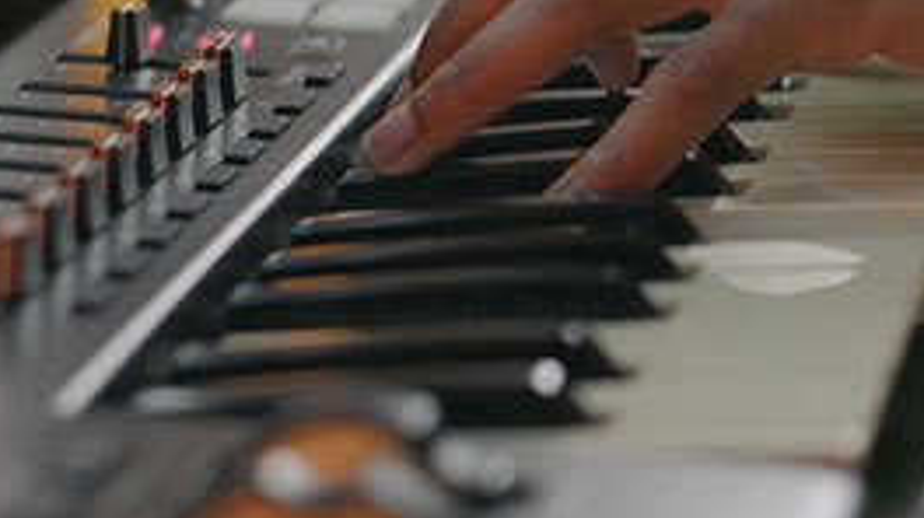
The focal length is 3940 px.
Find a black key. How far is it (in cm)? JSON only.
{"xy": [414, 376], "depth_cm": 85.7}
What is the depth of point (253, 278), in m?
0.919
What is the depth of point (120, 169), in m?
0.943
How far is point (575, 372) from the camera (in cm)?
86.3
